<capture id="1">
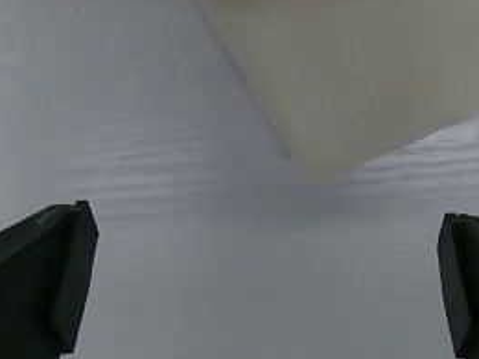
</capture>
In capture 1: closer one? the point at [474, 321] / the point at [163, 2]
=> The point at [474, 321]
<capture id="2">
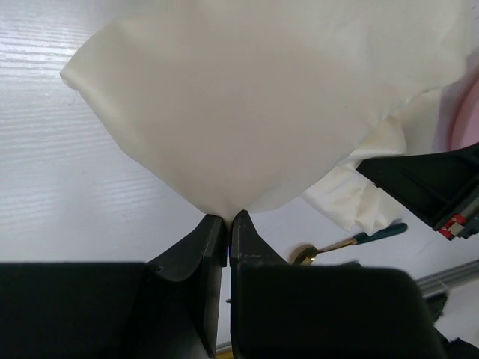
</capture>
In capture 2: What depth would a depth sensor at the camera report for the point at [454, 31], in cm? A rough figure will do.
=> About 28 centimetres
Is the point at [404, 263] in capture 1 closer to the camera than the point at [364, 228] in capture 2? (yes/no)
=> Yes
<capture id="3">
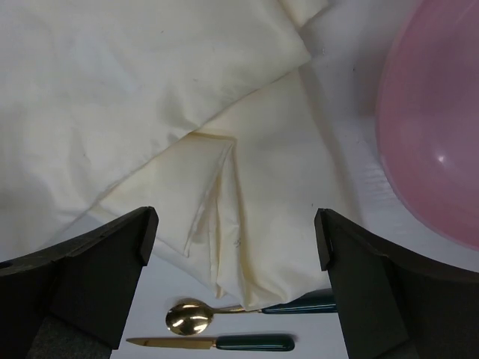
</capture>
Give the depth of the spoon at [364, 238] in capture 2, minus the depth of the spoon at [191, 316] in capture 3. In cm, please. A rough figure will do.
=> 10 centimetres
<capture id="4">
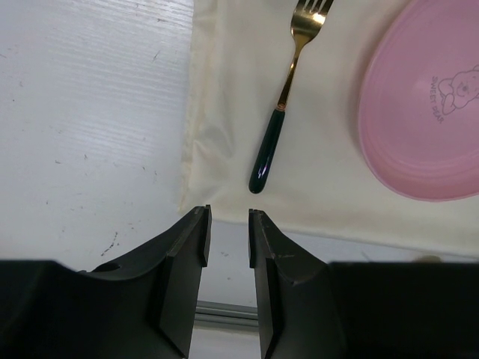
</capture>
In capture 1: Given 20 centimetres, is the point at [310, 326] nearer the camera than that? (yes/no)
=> No
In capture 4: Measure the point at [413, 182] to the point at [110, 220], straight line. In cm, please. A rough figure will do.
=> About 30 centimetres
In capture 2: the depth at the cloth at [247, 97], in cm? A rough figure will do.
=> About 22 centimetres
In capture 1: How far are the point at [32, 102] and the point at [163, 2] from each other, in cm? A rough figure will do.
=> About 5 centimetres
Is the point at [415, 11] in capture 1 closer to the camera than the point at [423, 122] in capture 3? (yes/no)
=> No
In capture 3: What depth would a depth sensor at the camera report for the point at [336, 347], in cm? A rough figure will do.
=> About 28 centimetres
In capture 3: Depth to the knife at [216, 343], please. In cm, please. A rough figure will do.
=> About 31 centimetres
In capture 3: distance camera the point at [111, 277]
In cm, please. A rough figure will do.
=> About 11 centimetres
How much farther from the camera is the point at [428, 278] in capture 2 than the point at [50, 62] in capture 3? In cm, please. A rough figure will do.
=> 31 centimetres
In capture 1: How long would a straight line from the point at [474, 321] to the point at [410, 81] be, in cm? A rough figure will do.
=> About 11 centimetres
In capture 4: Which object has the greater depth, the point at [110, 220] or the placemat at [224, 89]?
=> The point at [110, 220]
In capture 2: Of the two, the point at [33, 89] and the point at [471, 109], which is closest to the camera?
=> The point at [33, 89]
